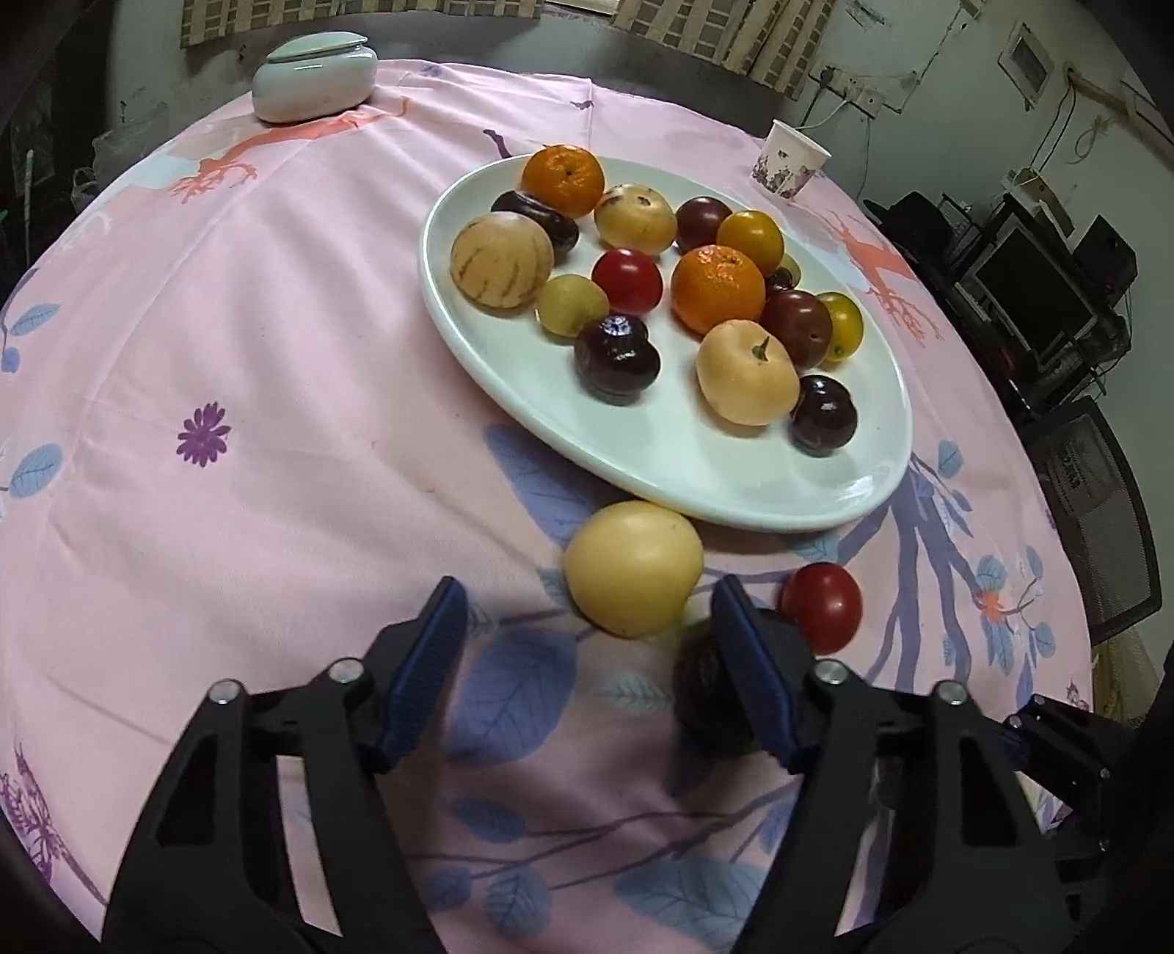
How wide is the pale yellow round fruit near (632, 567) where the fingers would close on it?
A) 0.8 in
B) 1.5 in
B)
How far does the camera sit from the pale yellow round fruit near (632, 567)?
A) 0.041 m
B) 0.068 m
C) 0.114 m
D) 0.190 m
C)
